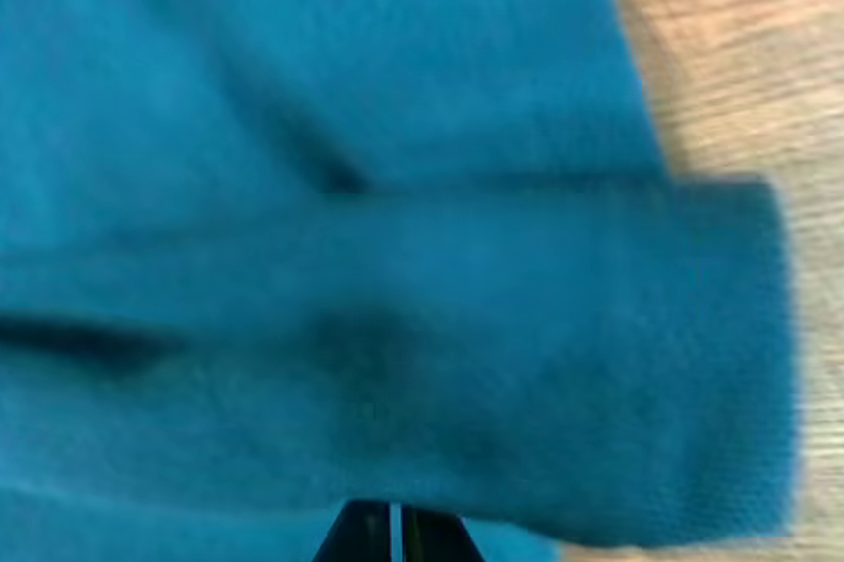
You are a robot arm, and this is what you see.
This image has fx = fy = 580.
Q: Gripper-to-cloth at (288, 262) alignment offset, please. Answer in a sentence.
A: Slide 2.7 centimetres to the left and 2.1 centimetres up.
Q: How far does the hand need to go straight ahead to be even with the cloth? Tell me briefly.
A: Close to 4.9 centimetres.
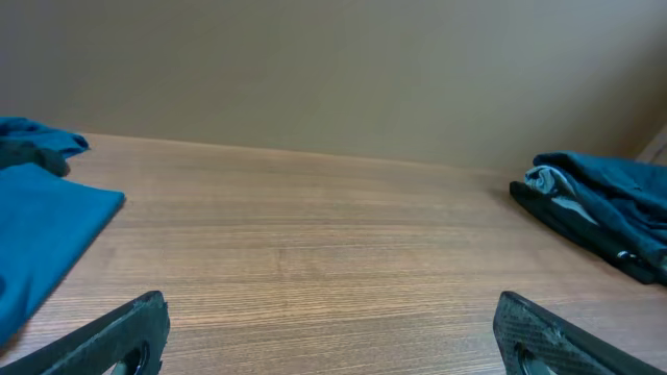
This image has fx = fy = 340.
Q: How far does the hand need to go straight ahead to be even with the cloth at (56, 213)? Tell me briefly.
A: Close to 23.1 centimetres.
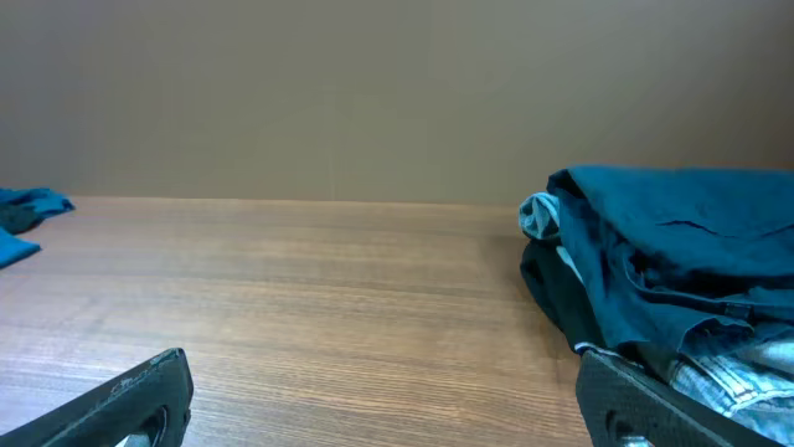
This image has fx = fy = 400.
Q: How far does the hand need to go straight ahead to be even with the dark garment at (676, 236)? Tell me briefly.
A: Close to 20.0 centimetres.
